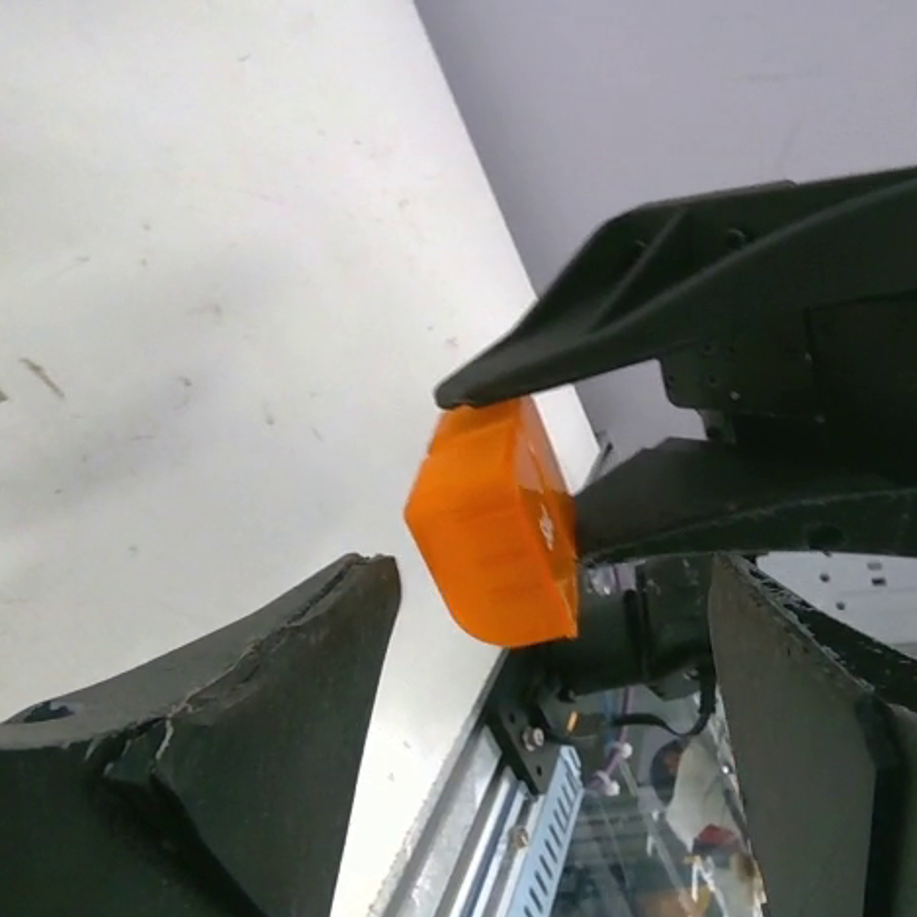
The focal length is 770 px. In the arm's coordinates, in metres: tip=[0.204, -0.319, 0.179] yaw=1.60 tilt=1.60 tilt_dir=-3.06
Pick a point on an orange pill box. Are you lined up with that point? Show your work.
Orange pill box: at (489, 513)
Where the gripper would land if lowered straight down: (544, 569)
Offset right in the image ≈ -0.019 m
Offset up in the image ≈ 0.001 m
Image right, in the arm's axes = (cos(yaw), sin(yaw)) = (cos(1.60), sin(1.60)) = (-0.029, 1.000)
Image up, in the arm's axes = (-sin(yaw), cos(yaw)) = (-1.000, -0.029)
Move = offset right · image right + offset up · image up = -0.019 · (-0.029, 1.000) + 0.001 · (-1.000, -0.029) = (0.000, -0.019) m
New position = tip + move = (0.204, -0.319) + (0.000, -0.019) = (0.204, -0.338) m
Distance to move = √(0.000² + (-0.019)²) = 0.019 m
Lined up (within 0.02 m)? 0.019 < 0.02, so yes
